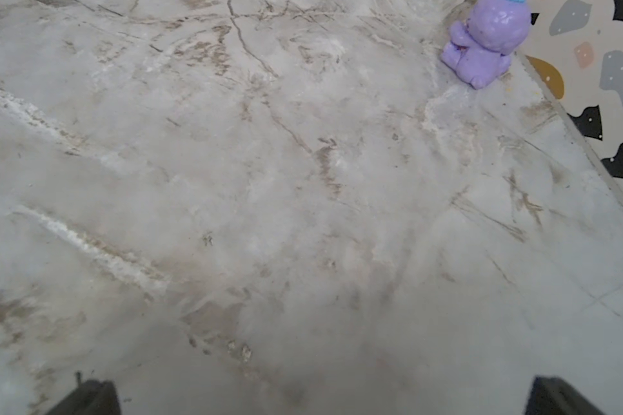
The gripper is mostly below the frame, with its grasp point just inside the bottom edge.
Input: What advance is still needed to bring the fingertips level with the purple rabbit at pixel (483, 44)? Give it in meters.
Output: Approximately 0.201 m
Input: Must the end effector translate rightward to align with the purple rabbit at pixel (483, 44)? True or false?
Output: True
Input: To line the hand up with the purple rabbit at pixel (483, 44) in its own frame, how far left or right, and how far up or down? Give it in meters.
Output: Right: 0.093 m and up: 0.026 m
